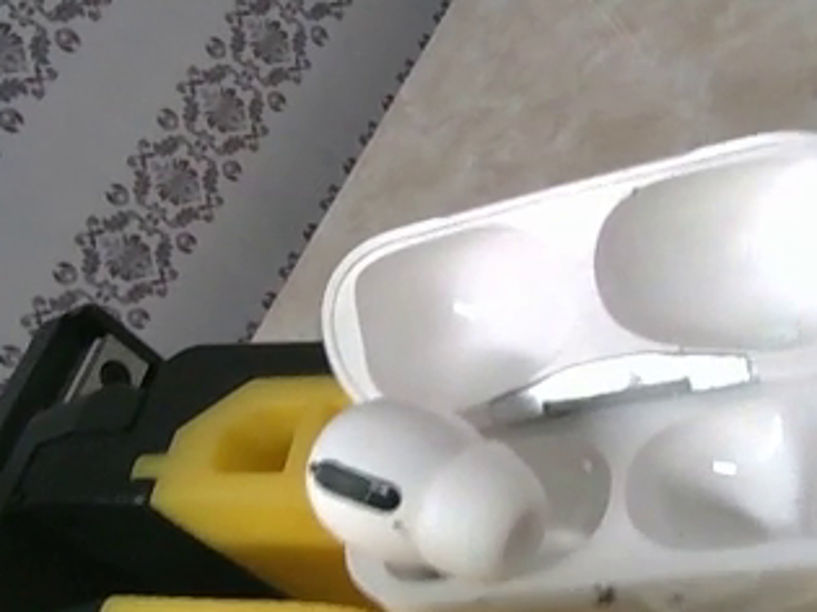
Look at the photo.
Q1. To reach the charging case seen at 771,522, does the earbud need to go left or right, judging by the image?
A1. Right.

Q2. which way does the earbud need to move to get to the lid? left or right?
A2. Right.

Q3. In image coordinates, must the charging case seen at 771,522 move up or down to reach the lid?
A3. Up.

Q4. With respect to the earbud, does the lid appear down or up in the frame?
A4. Up.

